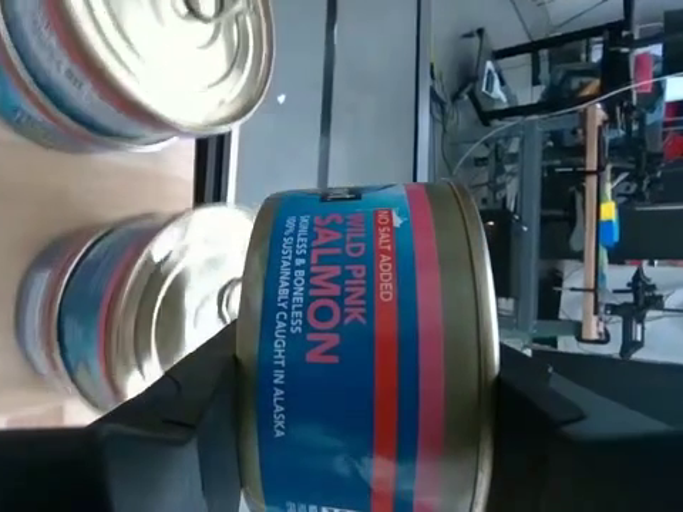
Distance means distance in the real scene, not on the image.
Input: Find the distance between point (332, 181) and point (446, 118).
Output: 4.1 feet
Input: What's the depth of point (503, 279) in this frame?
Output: 8.3 feet
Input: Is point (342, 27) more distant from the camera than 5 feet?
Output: Yes
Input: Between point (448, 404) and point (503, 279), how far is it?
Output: 8.5 feet
